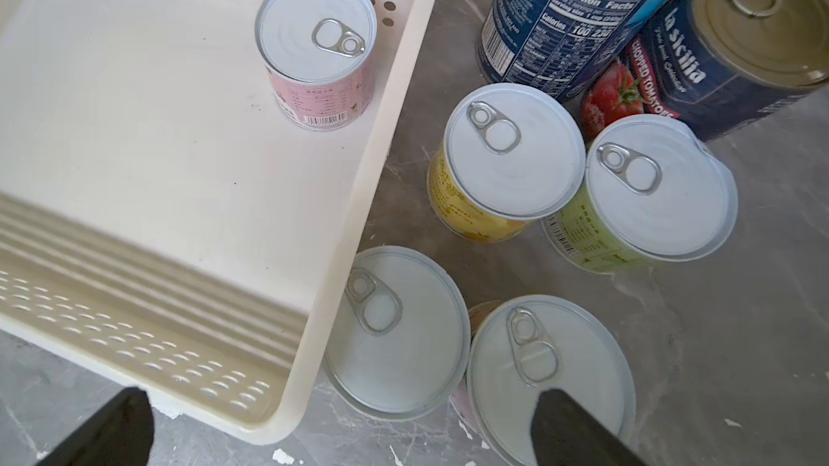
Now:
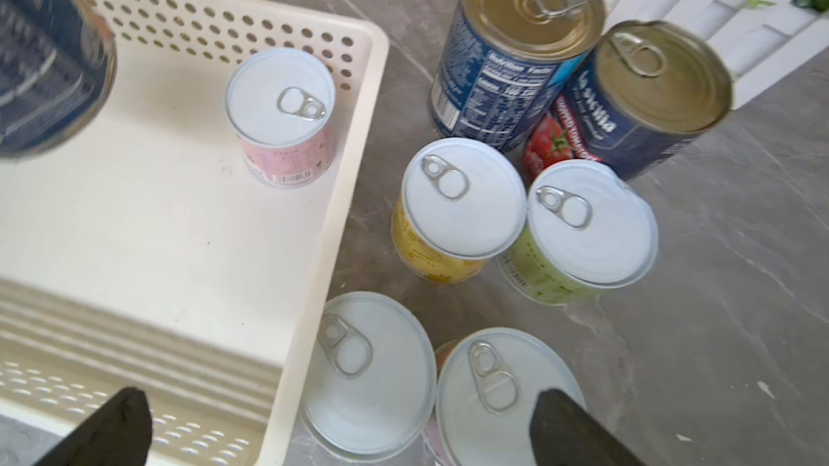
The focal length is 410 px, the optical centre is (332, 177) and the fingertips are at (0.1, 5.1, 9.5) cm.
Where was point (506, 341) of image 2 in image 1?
[549, 310]
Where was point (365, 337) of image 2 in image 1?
[394, 294]
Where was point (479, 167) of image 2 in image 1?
[534, 117]
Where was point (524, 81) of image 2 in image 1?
[598, 19]
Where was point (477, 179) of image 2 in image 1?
[530, 131]
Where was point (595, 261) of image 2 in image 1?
[658, 231]
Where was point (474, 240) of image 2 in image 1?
[521, 199]
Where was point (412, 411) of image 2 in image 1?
[441, 374]
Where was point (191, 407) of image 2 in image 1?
[213, 345]
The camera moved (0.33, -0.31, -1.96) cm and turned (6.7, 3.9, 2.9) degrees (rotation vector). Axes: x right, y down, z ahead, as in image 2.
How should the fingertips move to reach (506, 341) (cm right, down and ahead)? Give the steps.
In image 1: (549, 310)
Lens distortion: small
With the camera's turn undone = (549, 310) rotated by (-6.7, -3.9, -2.9) degrees = (531, 349)
Disparity in x = 531 - 506 = 25 px
Pixels from centre = 531 - 332 = 199 px
Depth = (focal length * move right - pixels from centre * move ahead) / disparity = (410 * 0.33 - 199 * (-1.96)) / 25 = (135.3 - (-390.04)) / 25 = 525.34 / 25 = 21.0 cm
Right of the camera ~ 8.9 cm
Down from the camera ~ 7.9 cm
From the fingertips = (right, down, depth) - fingertips = (8.9, 7.9, 21.0) - (0.1, 5.1, 9.5) = (8.8, 2.8, 11.5) cm
Between the fingers? no
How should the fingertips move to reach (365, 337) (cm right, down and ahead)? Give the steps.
In image 1: (394, 294)
Lens distortion: small
With the camera's turn undone = (394, 294) rotated by (-6.7, -3.9, -2.9) degrees = (375, 344)
Disparity in x = 375 - 365 = 10 px
Pixels from centre = 375 - 332 = 43 px
Depth = (focal length * move right - pixels from centre * move ahead) / disparity = (410 * 0.33 - 43 * (-1.96)) / 10 = (135.3 - (-84.28)) / 10 = 219.58 / 10 = 22.0 cm
Right of the camera ~ 1.8 cm
Down from the camera ~ 8.0 cm
From the fingertips = (right, down, depth) - fingertips = (1.8, 8.0, 22.0) - (0.1, 5.1, 9.5) = (1.7, 2.9, 12.5) cm
Between the fingers? no
